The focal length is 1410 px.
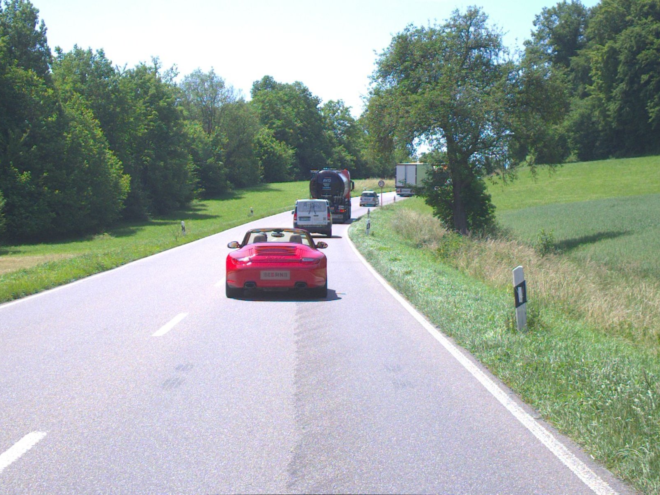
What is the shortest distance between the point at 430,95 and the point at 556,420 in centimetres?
5184

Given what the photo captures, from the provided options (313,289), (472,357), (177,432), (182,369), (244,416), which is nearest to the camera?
(177,432)

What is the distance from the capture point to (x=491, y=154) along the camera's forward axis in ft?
206

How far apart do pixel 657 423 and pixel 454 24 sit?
59.5m

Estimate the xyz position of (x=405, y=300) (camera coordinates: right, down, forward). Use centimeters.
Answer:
(133, 94, 2507)

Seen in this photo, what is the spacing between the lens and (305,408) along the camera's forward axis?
37.2ft

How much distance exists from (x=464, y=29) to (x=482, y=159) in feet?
21.5

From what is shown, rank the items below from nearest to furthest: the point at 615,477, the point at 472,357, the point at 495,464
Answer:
the point at 615,477
the point at 495,464
the point at 472,357

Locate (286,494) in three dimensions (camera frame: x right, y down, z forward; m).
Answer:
(-0.24, 1.35, 7.79)

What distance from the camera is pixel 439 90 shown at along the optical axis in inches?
2423

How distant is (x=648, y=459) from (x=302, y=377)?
5403mm

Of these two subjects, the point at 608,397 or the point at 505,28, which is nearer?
the point at 608,397

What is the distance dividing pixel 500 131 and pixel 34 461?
181ft

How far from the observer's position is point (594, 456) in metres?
9.13

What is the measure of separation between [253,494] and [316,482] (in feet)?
1.88

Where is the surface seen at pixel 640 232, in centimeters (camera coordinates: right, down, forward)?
(1389, -69, 6347)

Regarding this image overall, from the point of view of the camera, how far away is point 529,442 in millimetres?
9797

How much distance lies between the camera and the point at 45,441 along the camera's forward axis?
31.6 ft

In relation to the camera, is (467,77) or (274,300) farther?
(467,77)

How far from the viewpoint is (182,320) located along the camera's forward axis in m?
20.3

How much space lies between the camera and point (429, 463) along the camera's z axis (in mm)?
8778

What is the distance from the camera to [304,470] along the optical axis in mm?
8577

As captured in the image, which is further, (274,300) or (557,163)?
(557,163)
